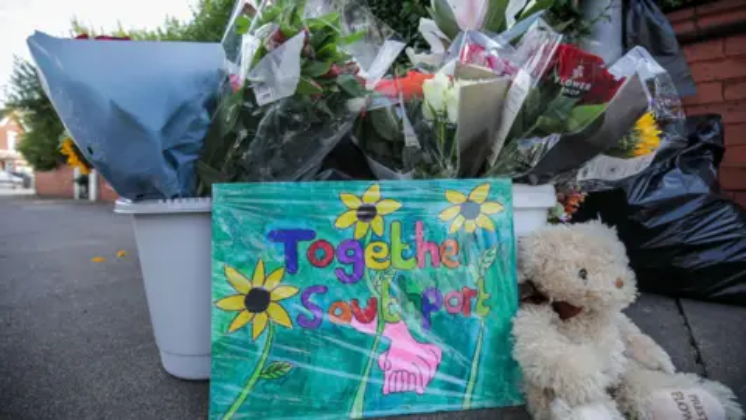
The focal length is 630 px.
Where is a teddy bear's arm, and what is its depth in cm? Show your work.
Location: (557, 358)
Edges: (515, 318), (599, 400)
Size in the image = sqrt((599 - 515)**2 + (400 - 318)**2) = 117 px
Actual size ~ 14.6 cm
Depth = focal length * actual size / size in the image = 630 * 14.6 / 117 = 78.6 cm
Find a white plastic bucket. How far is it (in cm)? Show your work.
Location: (193, 257)
Edges: (146, 288), (554, 198)
Size in the image = sqrt((554 - 146)**2 + (288 - 198)**2) = 418 px
Actual size ~ 59.1 cm
Depth = focal length * actual size / size in the image = 630 * 59.1 / 418 = 89.1 cm
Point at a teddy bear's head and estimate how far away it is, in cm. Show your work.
Location: (578, 268)
Edges: (519, 248), (636, 288)
Size in the image = sqrt((636 - 519)**2 + (288 - 248)**2) = 124 px
Actual size ~ 16.6 cm
Depth = focal length * actual size / size in the image = 630 * 16.6 / 124 = 84.3 cm
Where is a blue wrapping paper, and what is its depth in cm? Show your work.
Location: (134, 106)
Edges: (28, 38), (199, 151)
Size in the image = sqrt((199 - 28)**2 + (151 - 38)**2) = 205 px
Actual size ~ 27.1 cm
Depth = focal length * actual size / size in the image = 630 * 27.1 / 205 = 83.3 cm
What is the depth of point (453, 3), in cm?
99.6
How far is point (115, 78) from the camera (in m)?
0.820
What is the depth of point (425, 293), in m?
0.856
